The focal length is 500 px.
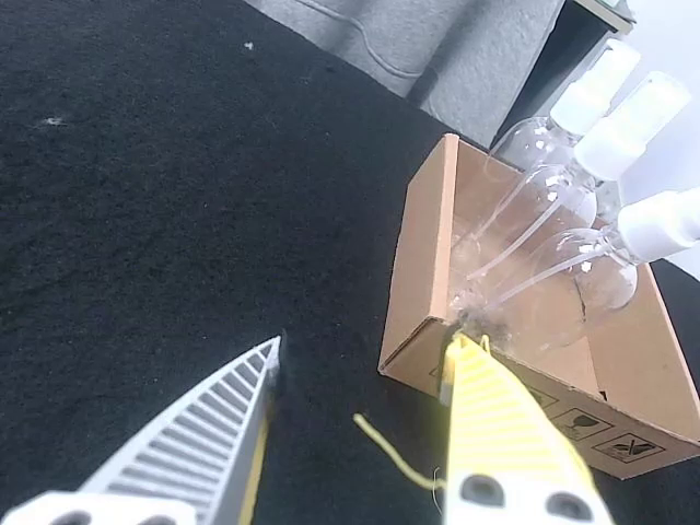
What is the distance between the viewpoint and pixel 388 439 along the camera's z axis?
0.21 meters

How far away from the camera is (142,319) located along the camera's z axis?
0.649ft

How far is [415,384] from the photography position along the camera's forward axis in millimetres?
235

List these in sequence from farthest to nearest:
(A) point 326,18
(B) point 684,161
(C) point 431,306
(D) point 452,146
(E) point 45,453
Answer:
(B) point 684,161
(A) point 326,18
(D) point 452,146
(C) point 431,306
(E) point 45,453

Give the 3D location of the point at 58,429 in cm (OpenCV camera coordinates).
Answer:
(-9.2, 5.7, 16.5)

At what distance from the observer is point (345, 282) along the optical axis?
255 millimetres

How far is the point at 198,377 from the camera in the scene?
0.19m

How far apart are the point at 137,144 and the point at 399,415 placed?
0.597 ft

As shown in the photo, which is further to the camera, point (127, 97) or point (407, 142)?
point (407, 142)

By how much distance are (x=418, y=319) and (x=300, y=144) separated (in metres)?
0.15

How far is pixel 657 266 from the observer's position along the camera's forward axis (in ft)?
1.35

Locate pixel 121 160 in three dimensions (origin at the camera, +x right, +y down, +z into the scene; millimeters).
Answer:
(-103, -46, 239)

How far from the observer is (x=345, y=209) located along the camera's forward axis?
28.7 cm

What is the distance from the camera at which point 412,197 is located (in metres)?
0.30

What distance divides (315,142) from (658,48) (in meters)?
1.20

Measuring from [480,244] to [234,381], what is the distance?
235 millimetres

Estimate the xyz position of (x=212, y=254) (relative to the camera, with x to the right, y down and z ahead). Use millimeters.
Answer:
(-58, -1, 230)

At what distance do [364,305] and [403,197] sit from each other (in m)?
0.10

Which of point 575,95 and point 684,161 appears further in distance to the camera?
point 684,161

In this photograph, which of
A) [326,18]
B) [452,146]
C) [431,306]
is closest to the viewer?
[431,306]

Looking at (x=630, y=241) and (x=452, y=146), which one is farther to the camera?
(x=452, y=146)

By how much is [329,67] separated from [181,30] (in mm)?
108

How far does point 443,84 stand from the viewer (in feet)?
1.88
